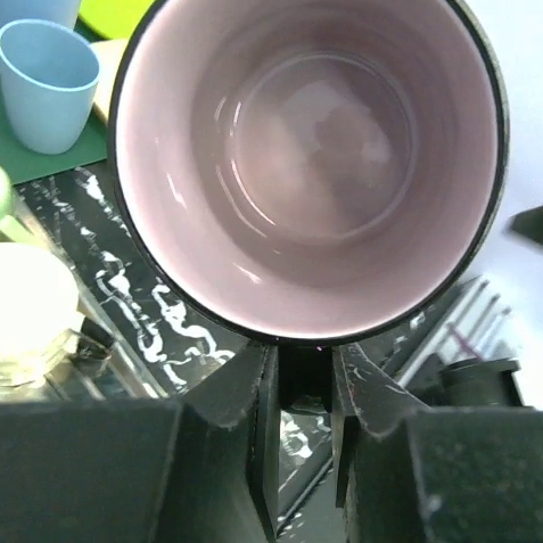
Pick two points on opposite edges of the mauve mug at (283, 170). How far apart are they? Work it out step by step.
Actual size: about 8.6 cm
Opposite edges: (116, 170), (503, 170)
Size in the image = 503 - 116 = 387 px
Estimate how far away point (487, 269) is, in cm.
74.9
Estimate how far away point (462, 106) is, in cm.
10.1
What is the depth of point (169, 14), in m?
0.095
